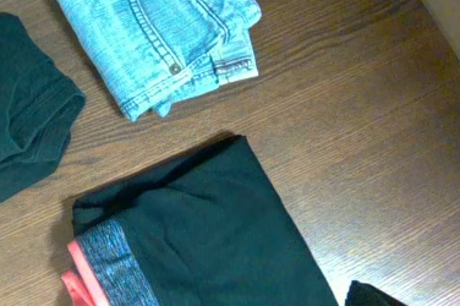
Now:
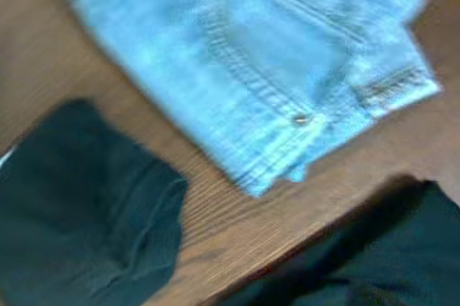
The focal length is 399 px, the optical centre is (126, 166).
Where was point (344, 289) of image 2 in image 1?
[176, 192]
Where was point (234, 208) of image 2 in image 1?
[114, 130]
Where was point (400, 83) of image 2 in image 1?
[239, 64]
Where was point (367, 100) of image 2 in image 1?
[218, 70]
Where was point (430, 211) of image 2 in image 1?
[237, 151]
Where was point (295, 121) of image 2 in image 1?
[172, 69]
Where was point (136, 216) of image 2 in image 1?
[39, 112]
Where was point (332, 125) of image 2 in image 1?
[194, 80]
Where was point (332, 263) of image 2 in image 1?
[172, 178]
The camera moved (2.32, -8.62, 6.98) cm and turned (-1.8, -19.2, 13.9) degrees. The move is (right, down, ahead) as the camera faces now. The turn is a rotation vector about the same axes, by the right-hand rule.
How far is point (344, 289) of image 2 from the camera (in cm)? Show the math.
Same point in image 1: (176, 192)
Lens distortion: small
With the camera's turn undone = (176, 192) rotated by (1.8, 19.2, -13.9) degrees = (326, 150)
Parallax in y = 150 - 289 = -139 px
Pixels from centre = 150 - 166 = -16 px
Depth = (focal length · move down - pixels from centre · move ahead) / parallax = (399 · (-8.62) - (-16) · 6.98) / (-139) = (-3439.38 - (-111.68)) / (-139) = -3327.7 / (-139) = 23.9 cm
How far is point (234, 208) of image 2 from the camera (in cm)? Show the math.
Same point in image 1: (114, 130)
Lens distortion: small
With the camera's turn undone = (114, 130) rotated by (1.8, 19.2, -13.9) degrees = (240, 103)
Parallax in y = 103 - 208 = -105 px
Pixels from centre = 103 - 166 = -63 px
Depth = (focal length · move down - pixels from centre · move ahead) / parallax = (399 · (-8.62) - (-63) · 6.98) / (-105) = (-3439.38 - (-439.74)) / (-105) = -2999.64 / (-105) = 28.6 cm
